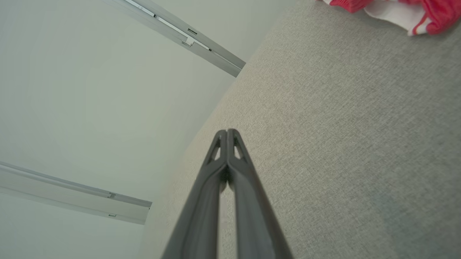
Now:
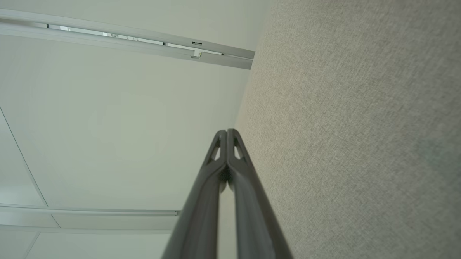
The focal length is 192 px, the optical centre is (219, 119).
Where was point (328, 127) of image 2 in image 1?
[302, 147]
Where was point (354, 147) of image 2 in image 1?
[321, 169]
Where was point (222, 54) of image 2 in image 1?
[210, 49]
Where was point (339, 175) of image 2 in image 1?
[300, 190]
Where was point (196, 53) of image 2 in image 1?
[189, 41]
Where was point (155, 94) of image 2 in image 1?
[131, 66]
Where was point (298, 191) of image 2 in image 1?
hidden
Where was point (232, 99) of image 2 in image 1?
[207, 98]
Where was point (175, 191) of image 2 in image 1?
[119, 172]
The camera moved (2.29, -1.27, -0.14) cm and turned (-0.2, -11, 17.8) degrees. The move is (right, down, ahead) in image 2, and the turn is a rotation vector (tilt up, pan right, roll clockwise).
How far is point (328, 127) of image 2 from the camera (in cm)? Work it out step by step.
Match in image 1: (302, 147)
Lens distortion: small
Without the rotation = (302, 147) rotated by (0.2, 11, -17.8) degrees = (355, 114)
Parallax in x = 355 − 328 = 27 px
Pixels from centre = 355 − 219 = 136 px
Depth = (focal length × move right − pixels from centre × move ahead) ÷ parallax = (192 × 2.29 − 136 × (-0.14)) ÷ 27 = (439.68 − (-19.04)) ÷ 27 = 458.72 ÷ 27 = 17.0 cm
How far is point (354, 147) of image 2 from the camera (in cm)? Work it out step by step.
Match in image 1: (321, 169)
Lens distortion: small
Without the rotation = (321, 169) rotated by (0.2, 11, -17.8) degrees = (386, 131)
Parallax in x = 386 − 354 = 32 px
Pixels from centre = 386 − 219 = 167 px
Depth = (focal length × move right − pixels from centre × move ahead) ÷ parallax = (192 × 2.29 − 167 × (-0.14)) ÷ 32 = (439.68 − (-23.38)) ÷ 32 = 463.06 ÷ 32 = 14.5 cm
